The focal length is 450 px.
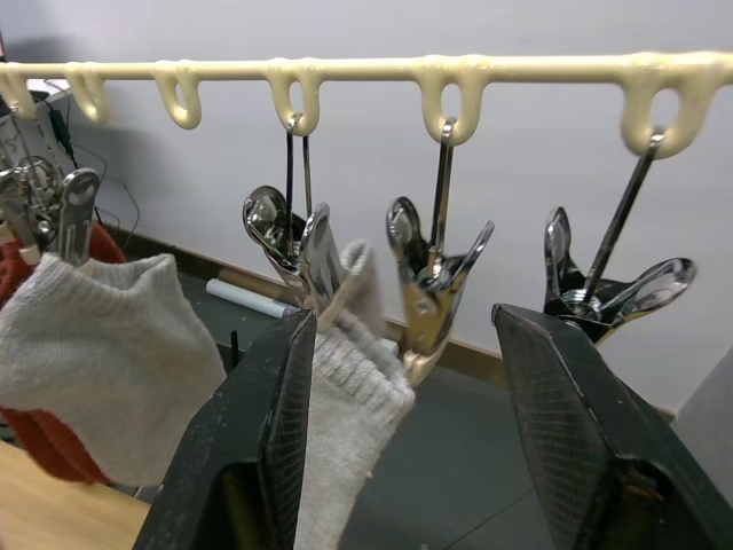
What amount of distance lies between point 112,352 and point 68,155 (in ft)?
3.24

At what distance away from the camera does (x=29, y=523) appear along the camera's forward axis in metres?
0.29

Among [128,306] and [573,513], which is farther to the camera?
[128,306]

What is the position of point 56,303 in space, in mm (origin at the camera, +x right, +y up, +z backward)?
(-133, -13, -190)

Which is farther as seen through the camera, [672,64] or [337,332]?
[337,332]

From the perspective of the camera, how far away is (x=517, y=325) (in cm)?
9.3

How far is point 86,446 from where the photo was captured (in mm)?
233

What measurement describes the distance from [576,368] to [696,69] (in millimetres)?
99

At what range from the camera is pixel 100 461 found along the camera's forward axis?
0.780 ft

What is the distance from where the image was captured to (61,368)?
20.0cm

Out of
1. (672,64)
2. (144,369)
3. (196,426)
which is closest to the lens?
(196,426)

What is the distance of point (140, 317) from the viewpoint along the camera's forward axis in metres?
0.23

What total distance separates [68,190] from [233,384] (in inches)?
7.47

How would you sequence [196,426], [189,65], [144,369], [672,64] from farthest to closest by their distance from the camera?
[144,369]
[189,65]
[672,64]
[196,426]

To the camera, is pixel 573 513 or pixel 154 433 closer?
pixel 573 513

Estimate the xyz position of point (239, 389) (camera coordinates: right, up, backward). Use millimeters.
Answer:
(-20, -18, -71)

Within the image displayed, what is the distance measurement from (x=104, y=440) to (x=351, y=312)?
0.15m

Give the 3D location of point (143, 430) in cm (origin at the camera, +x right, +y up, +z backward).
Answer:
(-12.5, -8.8, -25.0)

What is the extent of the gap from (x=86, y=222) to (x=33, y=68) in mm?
72

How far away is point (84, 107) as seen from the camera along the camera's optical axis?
220 millimetres

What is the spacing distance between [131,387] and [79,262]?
0.230 ft

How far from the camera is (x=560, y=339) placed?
7.7 centimetres

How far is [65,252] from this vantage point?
21.4cm
